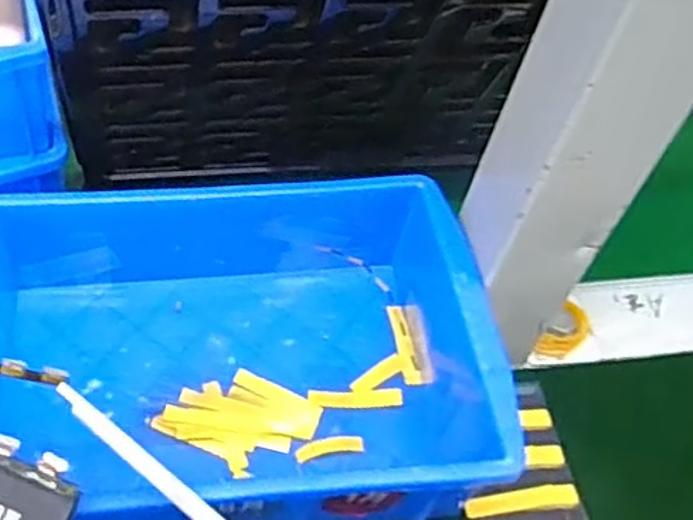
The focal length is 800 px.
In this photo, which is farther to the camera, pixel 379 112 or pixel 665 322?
pixel 665 322

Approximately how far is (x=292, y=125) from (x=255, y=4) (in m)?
0.11

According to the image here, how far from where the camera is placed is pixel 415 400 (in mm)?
352

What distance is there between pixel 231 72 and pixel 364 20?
61 mm

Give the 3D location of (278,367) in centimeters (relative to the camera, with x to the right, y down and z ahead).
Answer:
(-3.1, 4.6, 35.3)

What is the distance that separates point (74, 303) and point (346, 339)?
0.12m

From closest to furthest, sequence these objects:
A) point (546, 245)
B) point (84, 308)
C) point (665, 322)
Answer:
point (546, 245) → point (84, 308) → point (665, 322)

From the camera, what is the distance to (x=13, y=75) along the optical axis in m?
0.30

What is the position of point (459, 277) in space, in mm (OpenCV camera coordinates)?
(43, 6, 322)

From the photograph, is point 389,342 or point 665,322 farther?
point 665,322

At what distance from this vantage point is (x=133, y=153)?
1.295 feet

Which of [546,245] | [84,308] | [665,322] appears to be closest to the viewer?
[546,245]

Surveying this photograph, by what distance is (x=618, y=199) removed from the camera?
293 millimetres

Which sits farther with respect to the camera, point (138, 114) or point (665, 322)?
point (665, 322)

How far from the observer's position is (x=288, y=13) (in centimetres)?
28.4

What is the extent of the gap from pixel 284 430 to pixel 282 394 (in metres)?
0.02

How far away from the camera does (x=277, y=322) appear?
1.203ft

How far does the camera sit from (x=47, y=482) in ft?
0.77

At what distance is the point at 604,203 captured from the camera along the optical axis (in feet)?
0.96

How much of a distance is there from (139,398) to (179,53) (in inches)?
5.66

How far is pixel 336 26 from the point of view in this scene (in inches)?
11.82

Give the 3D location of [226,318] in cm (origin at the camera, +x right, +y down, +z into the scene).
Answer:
(-5.6, 2.6, 36.5)
